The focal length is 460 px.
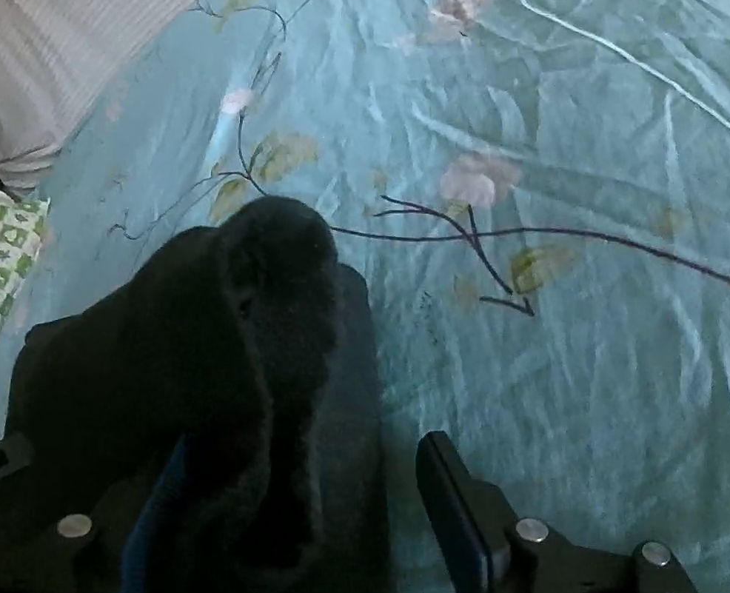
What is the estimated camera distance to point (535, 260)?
12.1 cm

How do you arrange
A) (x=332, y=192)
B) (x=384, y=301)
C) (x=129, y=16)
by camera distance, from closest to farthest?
(x=384, y=301)
(x=332, y=192)
(x=129, y=16)

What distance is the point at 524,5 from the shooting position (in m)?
0.17

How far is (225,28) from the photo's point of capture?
0.37 metres

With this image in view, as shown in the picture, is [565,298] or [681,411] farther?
[565,298]

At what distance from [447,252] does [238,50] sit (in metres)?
0.31

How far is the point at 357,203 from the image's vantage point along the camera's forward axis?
183 mm

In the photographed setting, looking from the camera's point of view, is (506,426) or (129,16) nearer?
(506,426)

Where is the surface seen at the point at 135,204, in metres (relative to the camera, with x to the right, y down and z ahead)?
(-0.191, -0.081, 0.345)

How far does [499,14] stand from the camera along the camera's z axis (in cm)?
18.6

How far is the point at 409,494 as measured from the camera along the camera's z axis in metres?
0.12

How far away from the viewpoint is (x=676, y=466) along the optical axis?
0.07 meters

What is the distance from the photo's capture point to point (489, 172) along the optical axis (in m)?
0.15

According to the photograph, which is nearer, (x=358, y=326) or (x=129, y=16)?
(x=358, y=326)

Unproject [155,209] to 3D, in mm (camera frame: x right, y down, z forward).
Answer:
(-155, -67, 312)

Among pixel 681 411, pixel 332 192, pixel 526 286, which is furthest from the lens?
pixel 332 192

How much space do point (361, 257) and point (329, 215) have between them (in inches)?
1.24

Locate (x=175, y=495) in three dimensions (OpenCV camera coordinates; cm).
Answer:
(-4.2, 4.5, 8.9)

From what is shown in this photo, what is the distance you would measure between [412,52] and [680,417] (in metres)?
0.21

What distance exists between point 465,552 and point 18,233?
71.7cm

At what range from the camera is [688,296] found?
85 mm

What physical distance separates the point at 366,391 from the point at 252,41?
328mm

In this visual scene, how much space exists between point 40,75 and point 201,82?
34.5 centimetres
